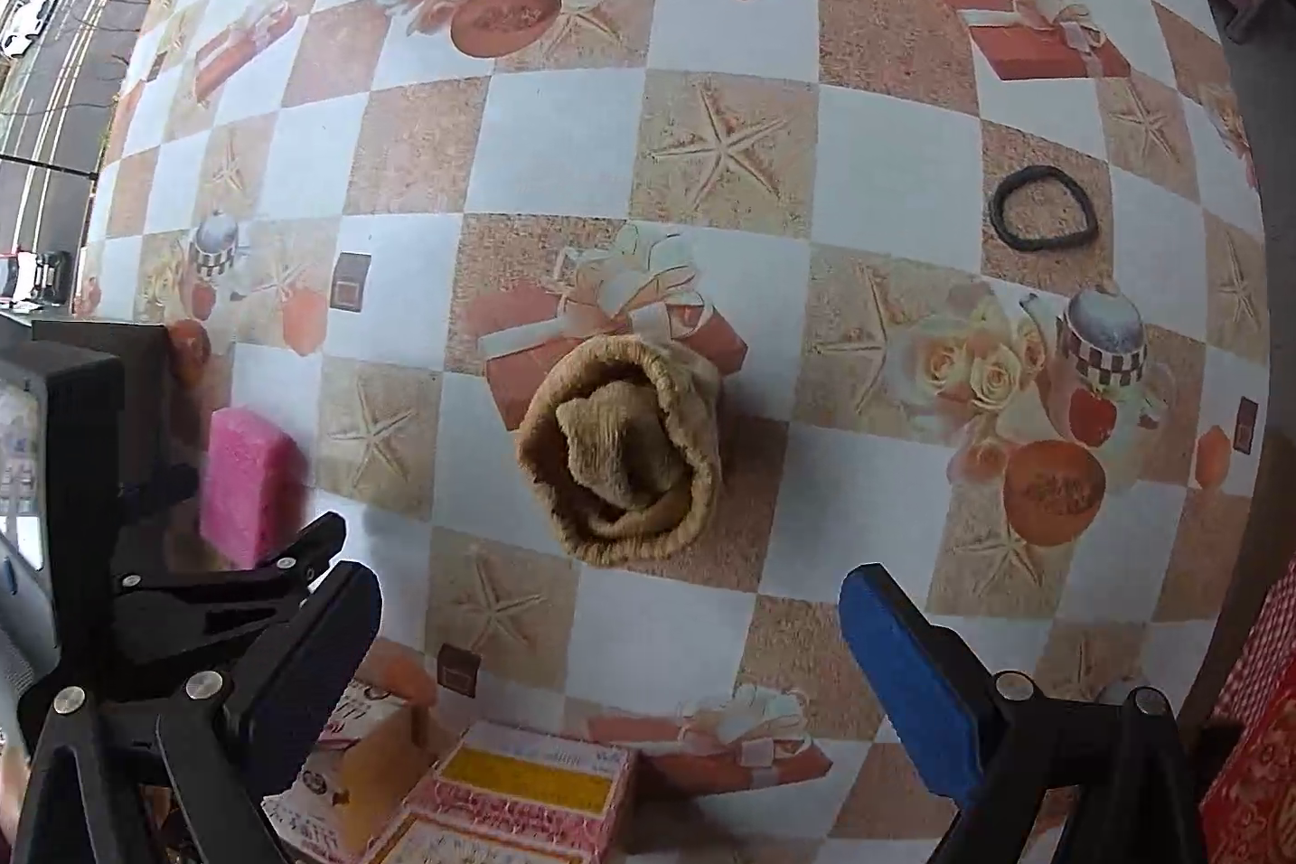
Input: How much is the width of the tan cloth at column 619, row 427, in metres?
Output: 0.048 metres
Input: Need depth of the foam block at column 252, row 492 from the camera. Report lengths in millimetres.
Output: 219 millimetres
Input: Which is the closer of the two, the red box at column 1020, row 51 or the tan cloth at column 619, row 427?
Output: the tan cloth
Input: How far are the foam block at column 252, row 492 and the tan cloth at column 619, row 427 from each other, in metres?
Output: 0.198 metres
